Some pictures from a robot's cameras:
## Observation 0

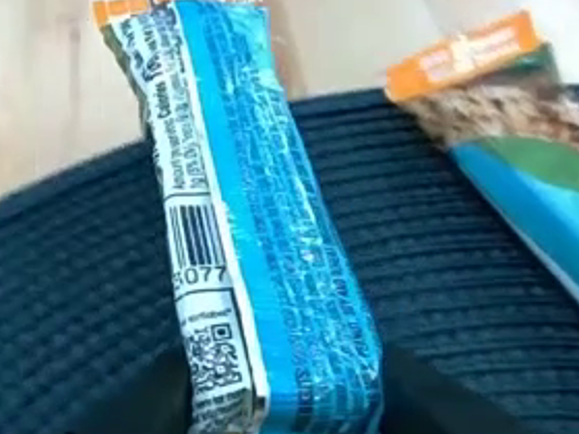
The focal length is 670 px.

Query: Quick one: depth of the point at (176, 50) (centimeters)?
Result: ~12.8 centimetres
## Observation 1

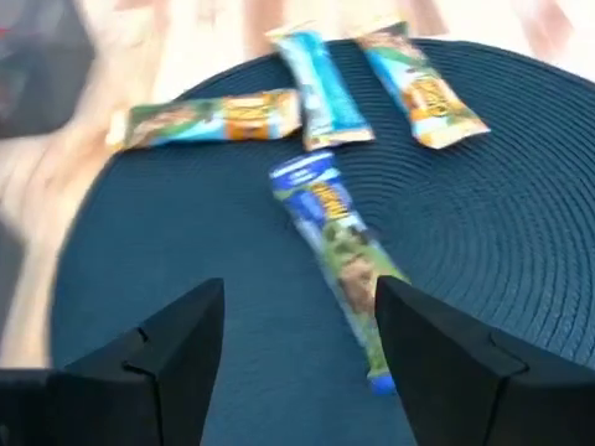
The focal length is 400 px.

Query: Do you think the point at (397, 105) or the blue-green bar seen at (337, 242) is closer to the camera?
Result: The blue-green bar seen at (337, 242)
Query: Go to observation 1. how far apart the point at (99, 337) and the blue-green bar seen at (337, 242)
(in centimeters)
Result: ~14.2 centimetres
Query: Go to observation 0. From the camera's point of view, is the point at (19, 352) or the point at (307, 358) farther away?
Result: The point at (19, 352)
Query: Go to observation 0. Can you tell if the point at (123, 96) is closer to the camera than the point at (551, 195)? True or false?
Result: False
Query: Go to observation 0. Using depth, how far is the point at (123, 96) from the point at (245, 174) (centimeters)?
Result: ~8.9 centimetres
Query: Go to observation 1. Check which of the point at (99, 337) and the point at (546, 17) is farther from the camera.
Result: The point at (546, 17)
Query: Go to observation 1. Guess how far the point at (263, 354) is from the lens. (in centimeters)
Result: ~20.5 centimetres
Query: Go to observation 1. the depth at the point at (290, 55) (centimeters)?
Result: ~31.1 centimetres
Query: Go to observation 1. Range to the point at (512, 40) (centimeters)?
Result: ~32.9 centimetres
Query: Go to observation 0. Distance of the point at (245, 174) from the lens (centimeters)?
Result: ~11.4 centimetres
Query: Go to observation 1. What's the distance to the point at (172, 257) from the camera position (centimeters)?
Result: ~24.0 centimetres
